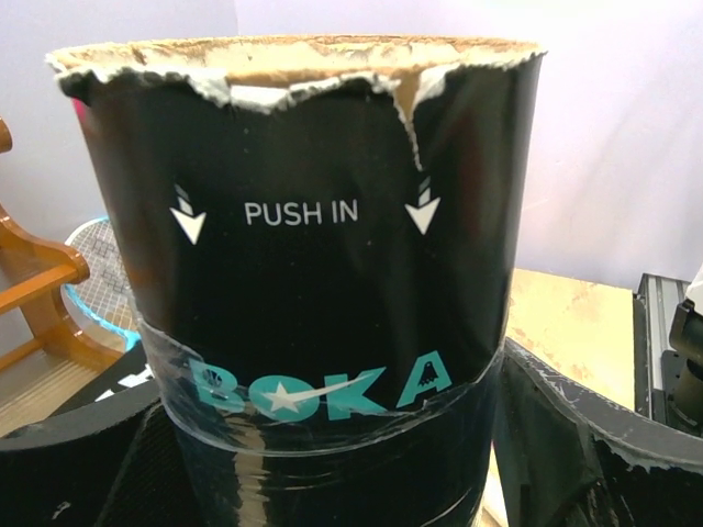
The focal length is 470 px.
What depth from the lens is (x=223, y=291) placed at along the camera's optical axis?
0.214 ft

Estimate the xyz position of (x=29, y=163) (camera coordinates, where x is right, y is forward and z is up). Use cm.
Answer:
(-38.1, 60.1, 12.0)

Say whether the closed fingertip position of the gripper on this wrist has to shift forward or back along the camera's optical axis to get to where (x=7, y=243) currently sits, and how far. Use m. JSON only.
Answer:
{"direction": "forward", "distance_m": 0.397}

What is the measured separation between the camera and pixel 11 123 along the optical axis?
577 millimetres

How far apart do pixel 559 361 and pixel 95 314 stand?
554 millimetres

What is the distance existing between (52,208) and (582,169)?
73.1 centimetres

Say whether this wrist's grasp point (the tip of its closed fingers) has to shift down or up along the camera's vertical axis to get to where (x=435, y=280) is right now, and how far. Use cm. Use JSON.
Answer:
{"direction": "up", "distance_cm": 2.4}

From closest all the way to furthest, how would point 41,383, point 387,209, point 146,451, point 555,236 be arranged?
point 387,209
point 146,451
point 41,383
point 555,236

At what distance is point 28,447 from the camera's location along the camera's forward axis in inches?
2.55

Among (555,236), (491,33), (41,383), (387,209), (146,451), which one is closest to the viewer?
(387,209)

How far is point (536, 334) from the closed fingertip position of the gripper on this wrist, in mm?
528

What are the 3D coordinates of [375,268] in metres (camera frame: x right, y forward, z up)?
(0.003, 0.064, -0.001)

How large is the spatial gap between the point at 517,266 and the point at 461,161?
2.592 feet

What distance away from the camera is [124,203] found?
0.066 meters

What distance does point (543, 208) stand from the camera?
73.6cm

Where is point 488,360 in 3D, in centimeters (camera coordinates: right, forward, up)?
(2.6, 8.6, -1.8)

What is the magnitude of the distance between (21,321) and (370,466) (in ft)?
2.189

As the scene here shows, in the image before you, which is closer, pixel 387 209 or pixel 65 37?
pixel 387 209

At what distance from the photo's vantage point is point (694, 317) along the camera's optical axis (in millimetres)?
397

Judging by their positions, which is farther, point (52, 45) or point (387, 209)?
point (52, 45)

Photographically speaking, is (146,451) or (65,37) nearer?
(146,451)

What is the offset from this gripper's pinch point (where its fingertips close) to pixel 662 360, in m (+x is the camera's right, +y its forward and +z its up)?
(0.376, 0.392, -0.093)

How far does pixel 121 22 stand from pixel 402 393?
2.470 ft

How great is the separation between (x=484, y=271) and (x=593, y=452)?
33mm

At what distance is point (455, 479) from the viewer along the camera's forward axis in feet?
0.299

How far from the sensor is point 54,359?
0.619 meters

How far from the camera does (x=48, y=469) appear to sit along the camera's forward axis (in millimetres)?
65
